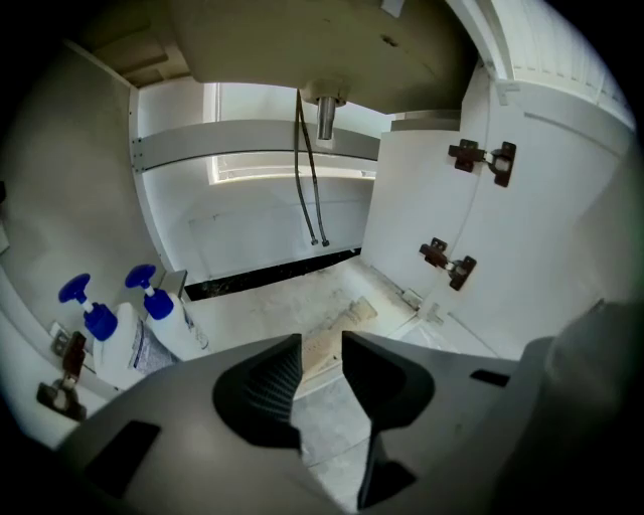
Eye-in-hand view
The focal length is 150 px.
Q1. I'm checking: the surface at 440,340 further than 0.1 m from the camera? Return a boolean.
A1. true

Q2. Does the surface at 394,128 appear deeper in the image than the surface at 236,256? Return a boolean.
A2. false

Q3. Depth of the surface at 328,153 from the viewer?
A3. 0.422 m

Q4. Please tell me the depth of the surface at 386,286 as seen from the camera.
A4. 0.355 m

Q5. From the surface at 203,221, how far is the surface at 236,256?
A5. 0.161 m

Q6. Tell me the distance from the viewpoint to the surface at 358,271.
A6. 0.407 m

Q7. Need depth of the surface at 203,221 from the camera.
A7. 0.382 m

